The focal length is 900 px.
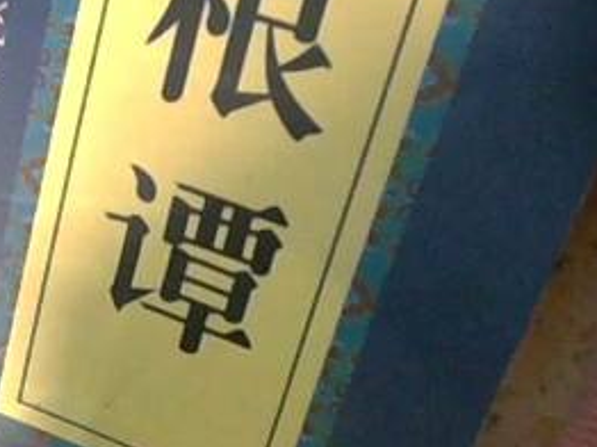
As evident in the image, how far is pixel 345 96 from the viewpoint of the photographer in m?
0.068

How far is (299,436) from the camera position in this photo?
7.7 cm

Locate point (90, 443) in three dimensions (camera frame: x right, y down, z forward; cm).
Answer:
(-2.0, 2.1, 8.3)

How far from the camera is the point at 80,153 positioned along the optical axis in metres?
0.076

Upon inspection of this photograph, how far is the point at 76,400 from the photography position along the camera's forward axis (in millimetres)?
82

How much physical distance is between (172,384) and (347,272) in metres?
0.020

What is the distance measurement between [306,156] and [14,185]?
0.090 ft

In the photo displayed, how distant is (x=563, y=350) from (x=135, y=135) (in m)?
0.040

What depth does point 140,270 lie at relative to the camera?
3.03 inches

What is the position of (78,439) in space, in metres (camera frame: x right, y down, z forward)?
(-0.021, 0.020, 0.083)

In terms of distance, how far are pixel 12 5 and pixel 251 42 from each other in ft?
0.073

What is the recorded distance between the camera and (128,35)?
0.072 m

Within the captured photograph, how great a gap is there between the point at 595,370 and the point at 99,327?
0.140 ft

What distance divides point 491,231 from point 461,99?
0.033ft

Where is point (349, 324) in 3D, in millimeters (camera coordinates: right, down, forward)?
(4, 8, 73)

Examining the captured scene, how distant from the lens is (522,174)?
0.067 meters

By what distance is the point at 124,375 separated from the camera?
0.080 m

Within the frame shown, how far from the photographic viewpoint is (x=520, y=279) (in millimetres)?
69
